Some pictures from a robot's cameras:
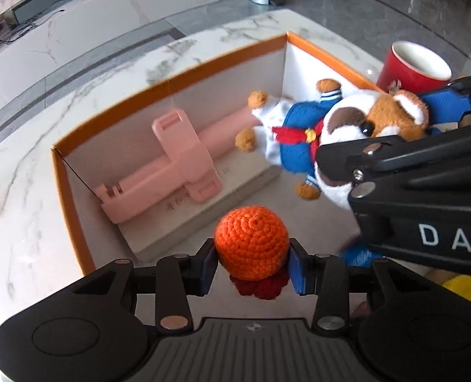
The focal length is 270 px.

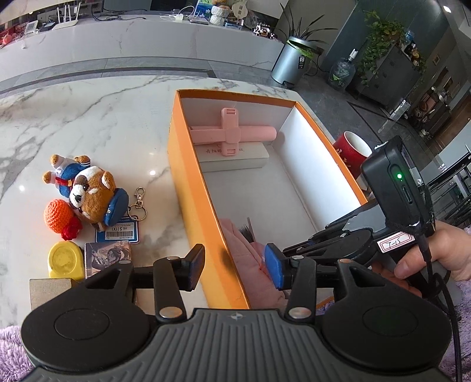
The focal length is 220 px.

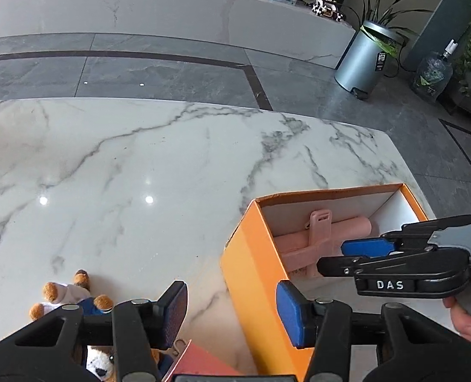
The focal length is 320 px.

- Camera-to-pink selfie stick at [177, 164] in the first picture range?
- 19.9 cm
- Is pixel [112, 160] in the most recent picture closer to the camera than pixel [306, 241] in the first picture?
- no
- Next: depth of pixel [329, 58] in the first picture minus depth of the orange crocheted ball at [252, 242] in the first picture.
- 5.8 cm
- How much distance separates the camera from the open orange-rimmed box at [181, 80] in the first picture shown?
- 18.6 cm
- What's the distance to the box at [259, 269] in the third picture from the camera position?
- 26.1 cm
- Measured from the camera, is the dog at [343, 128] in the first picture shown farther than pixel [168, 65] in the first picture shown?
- no
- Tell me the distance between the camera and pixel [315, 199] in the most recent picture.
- 29.3 cm
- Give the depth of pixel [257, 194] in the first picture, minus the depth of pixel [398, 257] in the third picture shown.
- 5.2 cm
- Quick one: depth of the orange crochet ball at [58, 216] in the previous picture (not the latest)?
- 19.2 cm
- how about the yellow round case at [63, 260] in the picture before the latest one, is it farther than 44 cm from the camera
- no
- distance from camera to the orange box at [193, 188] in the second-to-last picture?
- 22.1 cm
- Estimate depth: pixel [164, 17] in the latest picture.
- 139.5 cm
